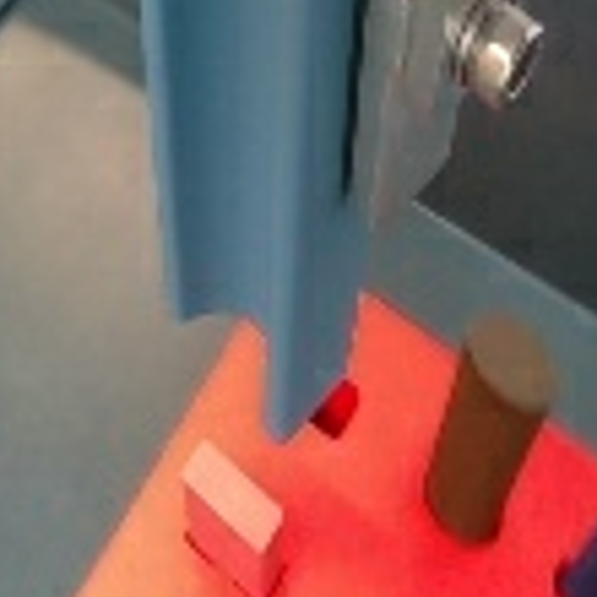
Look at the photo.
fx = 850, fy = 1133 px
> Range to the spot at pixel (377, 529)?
I'd say 380 millimetres.
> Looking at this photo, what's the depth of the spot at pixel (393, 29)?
106 millimetres from the camera.
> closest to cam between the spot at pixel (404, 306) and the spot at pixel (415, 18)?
The spot at pixel (415, 18) is the nearer one.
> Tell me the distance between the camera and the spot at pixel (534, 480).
I'd estimate 391 millimetres.
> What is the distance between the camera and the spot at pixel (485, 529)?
The spot at pixel (485, 529) sits about 366 millimetres away.
